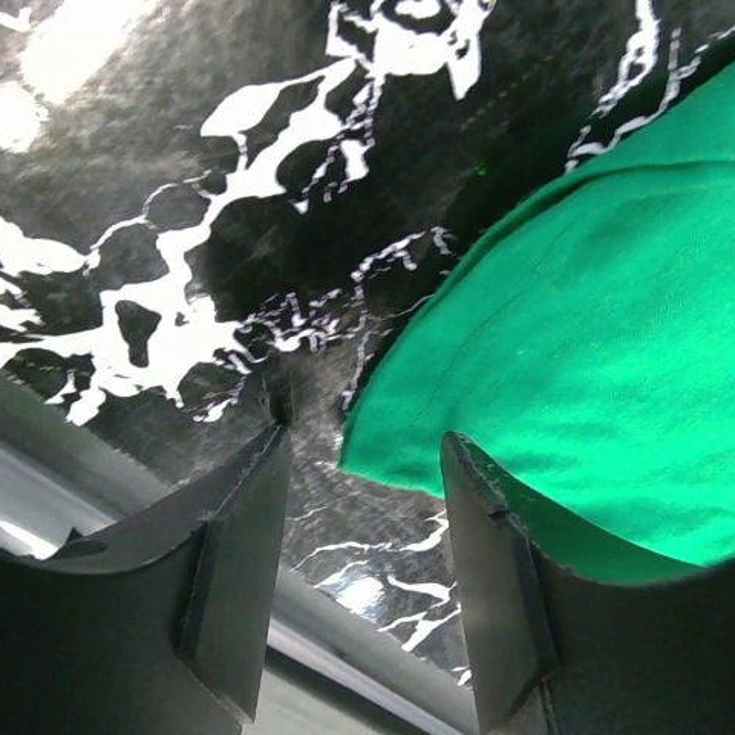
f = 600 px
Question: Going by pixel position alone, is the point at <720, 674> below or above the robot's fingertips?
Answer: Below.

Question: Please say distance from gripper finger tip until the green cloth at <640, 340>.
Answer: 7.2cm.

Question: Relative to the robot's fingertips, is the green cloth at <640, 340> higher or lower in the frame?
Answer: Higher.

